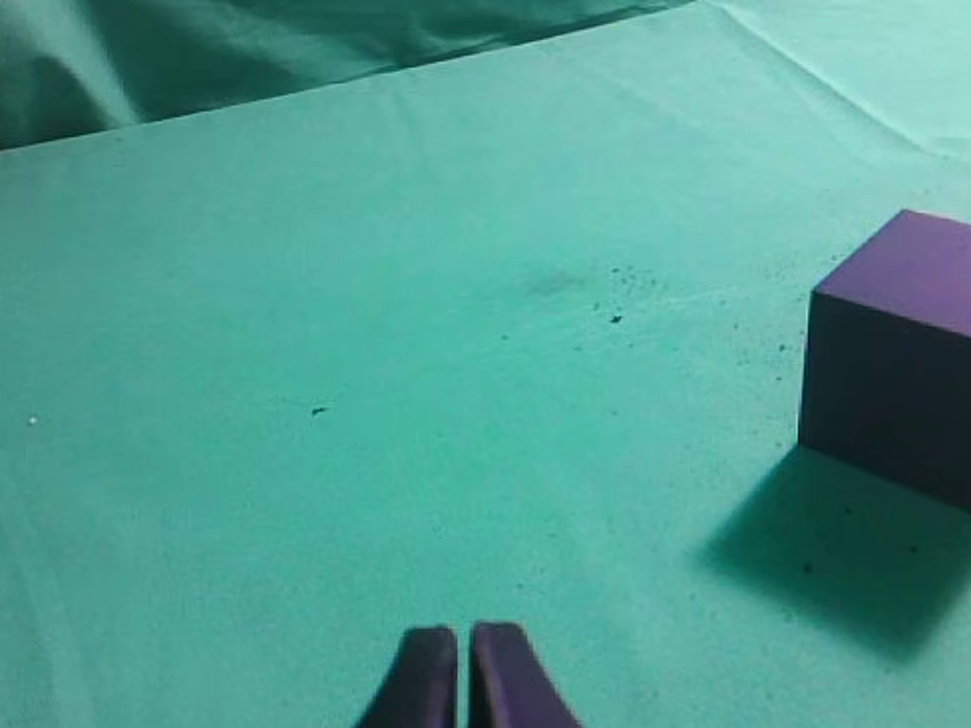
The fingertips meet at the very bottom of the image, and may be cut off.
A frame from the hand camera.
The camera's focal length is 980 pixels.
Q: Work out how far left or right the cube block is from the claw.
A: 0.131 m right, roughly.
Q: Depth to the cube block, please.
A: I'd say 0.270 m.
